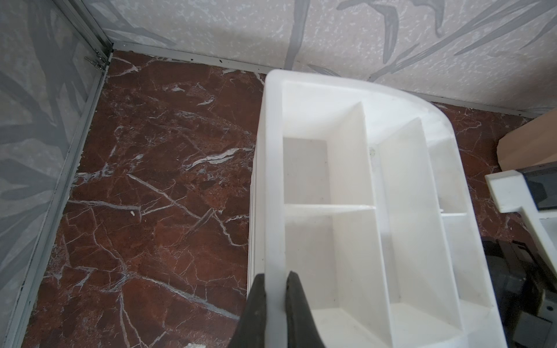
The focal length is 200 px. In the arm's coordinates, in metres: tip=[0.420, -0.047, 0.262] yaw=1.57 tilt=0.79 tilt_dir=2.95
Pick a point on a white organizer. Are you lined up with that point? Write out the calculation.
White organizer: at (273, 180)
Where the gripper would land if lowered vertically: (277, 283)
Offset right in the image ~ -0.005 m
Offset up in the image ~ 0.044 m
Image right, in the arm's axes = (cos(yaw), sin(yaw)) = (cos(1.57), sin(1.57)) = (0.001, 1.000)
Image up, in the arm's axes = (-sin(yaw), cos(yaw)) = (-1.000, 0.001)
Move = offset right * image right + offset up * image up = -0.005 * (0.001, 1.000) + 0.044 * (-1.000, 0.001) = (-0.044, -0.005) m
Goal = tip + move = (0.420, -0.047) + (-0.044, -0.005) = (0.376, -0.052) m
Length of the move = sqrt((-0.044)**2 + (-0.005)**2) = 0.044 m
Lined up (within 0.02 m)? 0.044 >= 0.02, so no
